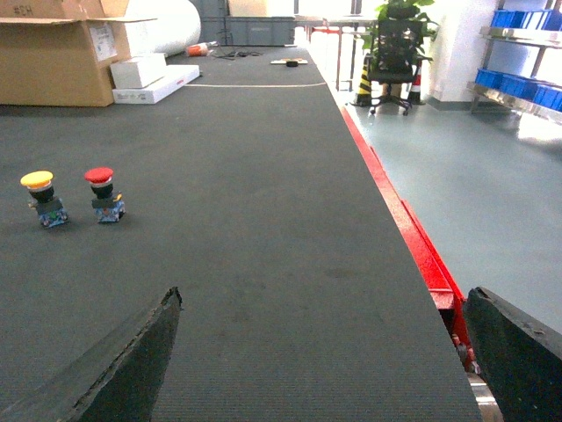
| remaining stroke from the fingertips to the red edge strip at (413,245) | 335mm |
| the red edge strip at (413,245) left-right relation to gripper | Right |
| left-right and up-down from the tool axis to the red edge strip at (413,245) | 163mm right / 211mm down |
